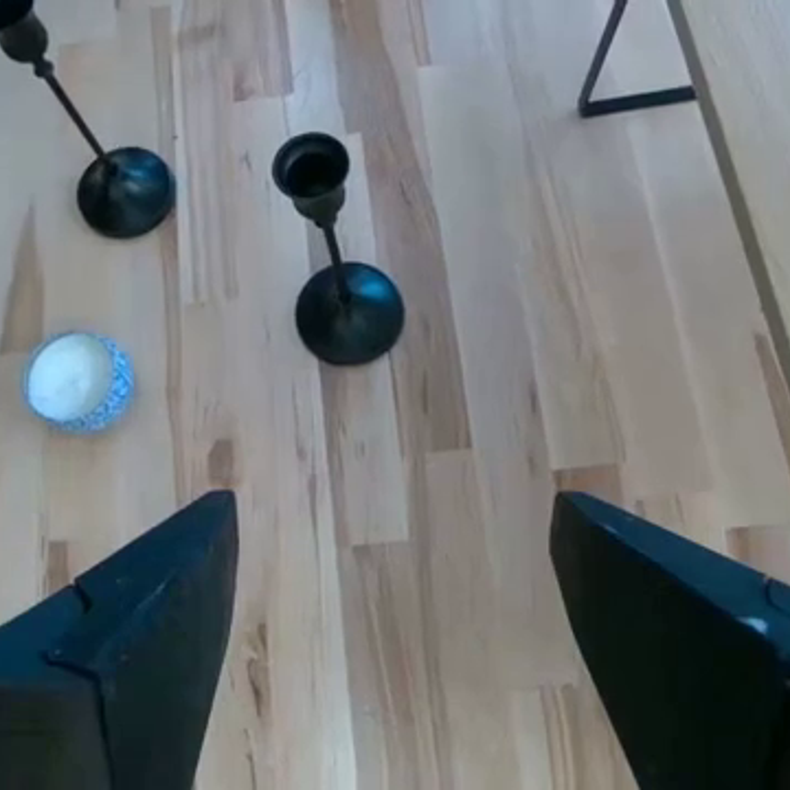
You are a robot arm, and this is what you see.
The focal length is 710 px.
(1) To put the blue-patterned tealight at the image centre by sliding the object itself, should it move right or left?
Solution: Right.
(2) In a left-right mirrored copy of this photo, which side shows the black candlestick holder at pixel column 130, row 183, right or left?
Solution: Right.
